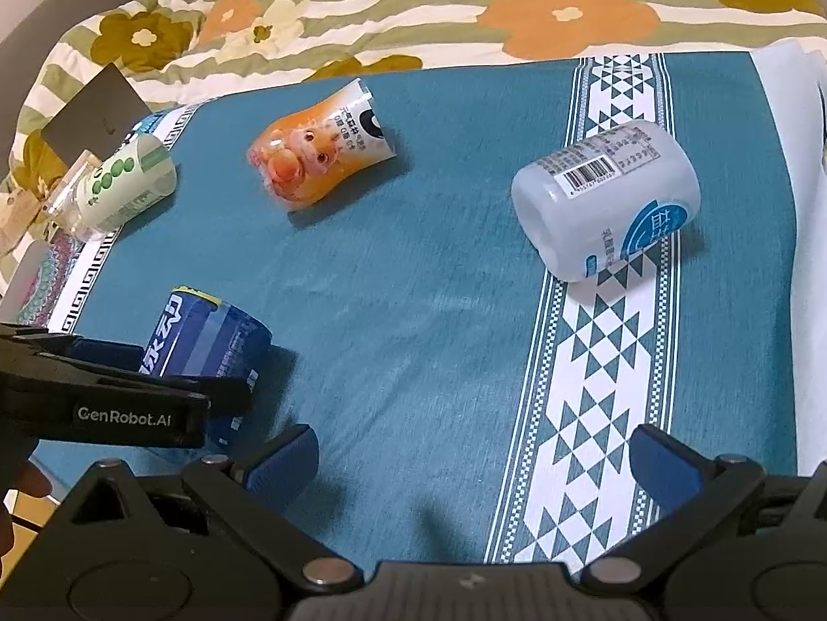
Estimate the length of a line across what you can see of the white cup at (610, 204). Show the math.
True size ≈ 5.9 cm
Opposite edges: (579, 140), (636, 255)
Size in the image = sqrt((636 - 579)^2 + (255 - 140)^2) = 128 px
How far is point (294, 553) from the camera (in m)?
0.061
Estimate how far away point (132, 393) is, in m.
0.136
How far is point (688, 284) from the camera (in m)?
0.230
